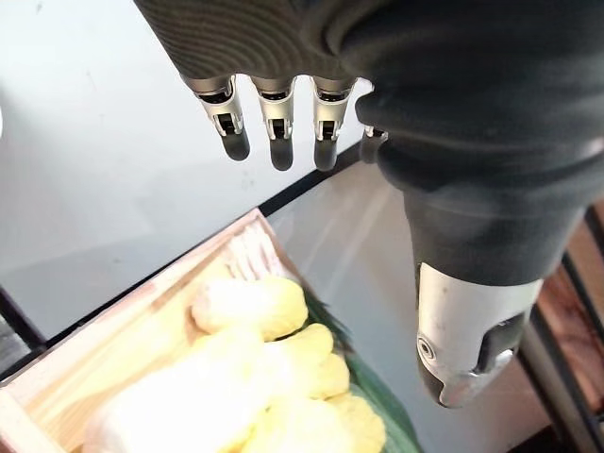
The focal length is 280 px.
how far away is point (464,336) from the camera in this shot
Use a full sentence.
From the lens, point (464,336) is about 0.076 m away.
What distance separates point (315,44) from point (294,183)? Use a full sentence.
A string stretched from point (315,44) to point (294,183) would measure 0.615 m.
Who's closer to the camera, point (315,44) or point (294,183)? Use a full sentence.
Depth-wise, of point (315,44) and point (294,183), the nearer is point (315,44).
So how far away from us is point (62,161) in this picture? Use a full sentence.
The depth of point (62,161) is 0.612 m.
How far is it from point (378,102) over to point (30,184)? Use a full sentence.
The distance separating point (378,102) and point (30,184) is roughly 0.828 m.
Of the two, point (378,102) and point (30,184), which is closest to the camera? Use a full sentence.
Between point (30,184) and point (378,102), the nearer to the camera turns out to be point (378,102).
Tell me the distance from the viewpoint to point (469,343). Use a full sentence.
The picture puts point (469,343) at a depth of 0.077 m.
